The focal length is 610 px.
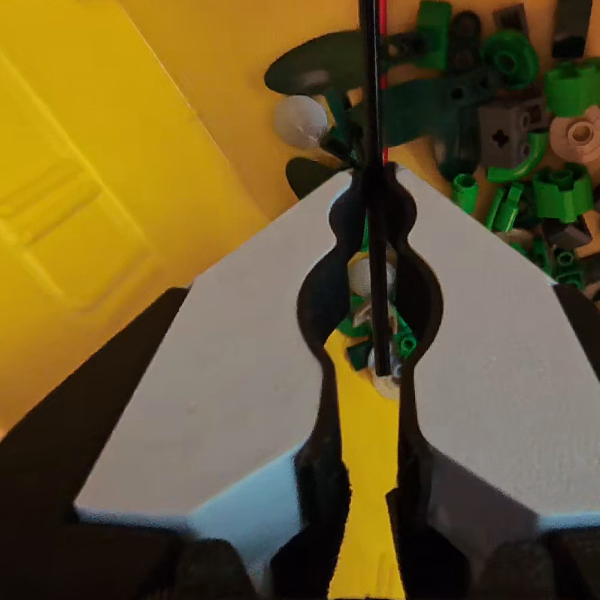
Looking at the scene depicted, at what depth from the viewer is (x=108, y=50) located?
156 millimetres

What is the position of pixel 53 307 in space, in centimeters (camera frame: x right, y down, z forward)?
(-4.6, 0.0, 12.5)

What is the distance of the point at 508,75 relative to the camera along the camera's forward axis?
0.476 feet

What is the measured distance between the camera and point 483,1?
0.465ft

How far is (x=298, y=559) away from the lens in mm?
152

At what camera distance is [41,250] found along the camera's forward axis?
0.413 ft

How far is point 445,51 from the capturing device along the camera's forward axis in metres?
0.144

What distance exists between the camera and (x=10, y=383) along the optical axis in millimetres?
114

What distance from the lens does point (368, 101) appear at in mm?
130

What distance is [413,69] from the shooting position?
0.154m
